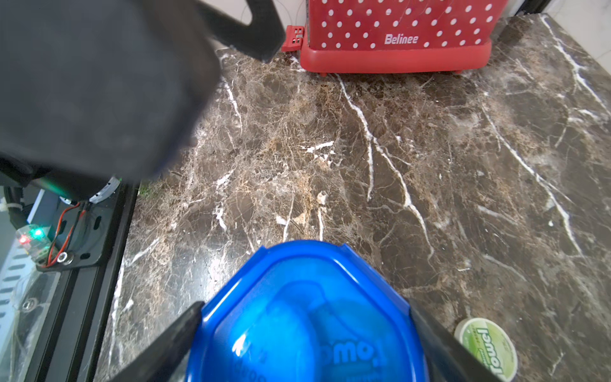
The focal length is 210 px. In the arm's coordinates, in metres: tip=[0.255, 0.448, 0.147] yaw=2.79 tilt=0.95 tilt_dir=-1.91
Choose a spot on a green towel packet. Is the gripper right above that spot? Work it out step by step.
Green towel packet: pixel (484, 347)
Spot straight below the gripper: (305, 311)
Offset right in the picture ≈ 0.156 m
Offset up in the picture ≈ -0.025 m
Picture right, in the arm's axes = (cos(yaw), sin(yaw)) = (cos(2.79), sin(2.79)) = (-0.939, 0.344)
Picture up, in the arm's axes = (-sin(yaw), cos(yaw)) = (-0.344, -0.939)
Move = offset right × picture right + offset up × picture up = 0.156 × (-0.939, 0.344) + (-0.025) × (-0.344, -0.939) = (-0.138, 0.077) m
Goal = tip + move = (0.255, 0.448) + (-0.138, 0.077) = (0.117, 0.525) m
Distance to move = √((-0.138)² + 0.077²) = 0.158 m
Lined up (within 0.02 m)? 0.158 ≥ 0.02, so no
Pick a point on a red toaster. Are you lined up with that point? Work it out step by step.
Red toaster: pixel (396, 39)
Spot straight below the gripper: (305, 311)
Offset right in the picture ≈ 0.120 m
Offset up in the picture ≈ 0.304 m
Picture right, in the arm's axes = (cos(yaw), sin(yaw)) = (cos(2.79), sin(2.79)) = (-0.939, 0.344)
Picture up, in the arm's axes = (-sin(yaw), cos(yaw)) = (-0.344, -0.939)
Move = offset right × picture right + offset up × picture up = 0.120 × (-0.939, 0.344) + 0.304 × (-0.344, -0.939) = (-0.217, -0.244) m
Goal = tip + move = (0.255, 0.448) + (-0.217, -0.244) = (0.038, 0.204) m
Distance to move = √((-0.217)² + (-0.244)²) = 0.327 m
Lined up (within 0.02 m)? 0.327 ≥ 0.02, so no
